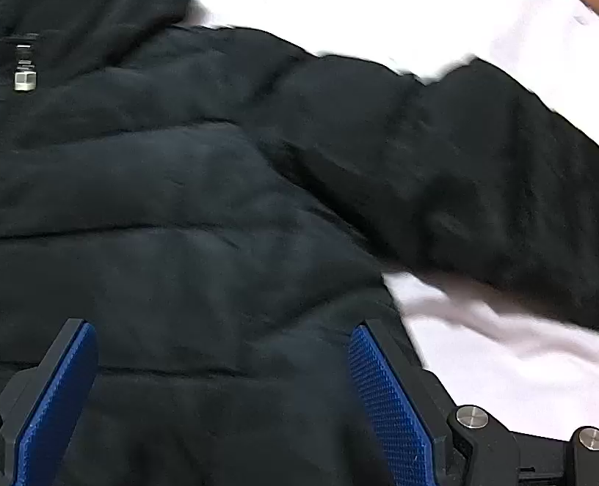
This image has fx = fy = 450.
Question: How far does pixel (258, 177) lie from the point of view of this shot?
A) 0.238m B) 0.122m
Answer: A)

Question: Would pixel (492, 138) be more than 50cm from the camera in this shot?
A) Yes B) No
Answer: B)

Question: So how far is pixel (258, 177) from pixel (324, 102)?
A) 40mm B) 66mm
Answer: B)

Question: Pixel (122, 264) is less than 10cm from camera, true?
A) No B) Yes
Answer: A)

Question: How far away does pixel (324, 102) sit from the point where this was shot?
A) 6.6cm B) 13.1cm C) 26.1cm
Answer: C)

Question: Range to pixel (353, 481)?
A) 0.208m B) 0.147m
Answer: B)

